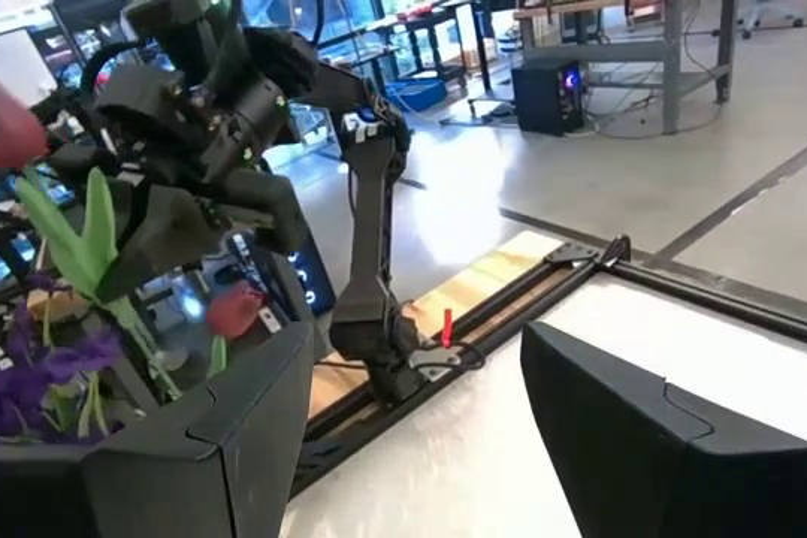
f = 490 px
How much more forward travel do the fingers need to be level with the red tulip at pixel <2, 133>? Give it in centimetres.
14.5

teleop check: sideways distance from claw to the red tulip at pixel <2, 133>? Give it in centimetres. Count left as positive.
+19.6

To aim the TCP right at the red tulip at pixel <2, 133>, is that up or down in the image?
up

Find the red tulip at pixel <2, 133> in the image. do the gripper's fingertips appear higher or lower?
lower

